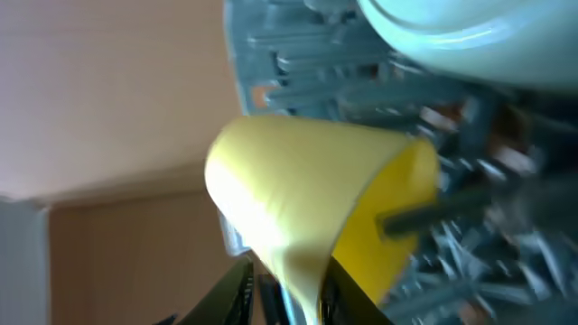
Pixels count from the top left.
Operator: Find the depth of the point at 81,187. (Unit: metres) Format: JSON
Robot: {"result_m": 1.044}
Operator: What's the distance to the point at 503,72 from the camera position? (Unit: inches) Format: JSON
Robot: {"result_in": 2.6}
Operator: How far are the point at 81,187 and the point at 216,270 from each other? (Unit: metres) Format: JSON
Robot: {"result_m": 0.571}
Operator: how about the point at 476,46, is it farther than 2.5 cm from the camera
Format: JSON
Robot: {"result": true}
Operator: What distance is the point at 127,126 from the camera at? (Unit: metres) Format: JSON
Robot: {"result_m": 0.665}
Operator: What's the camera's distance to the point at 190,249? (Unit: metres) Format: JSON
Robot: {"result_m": 1.106}
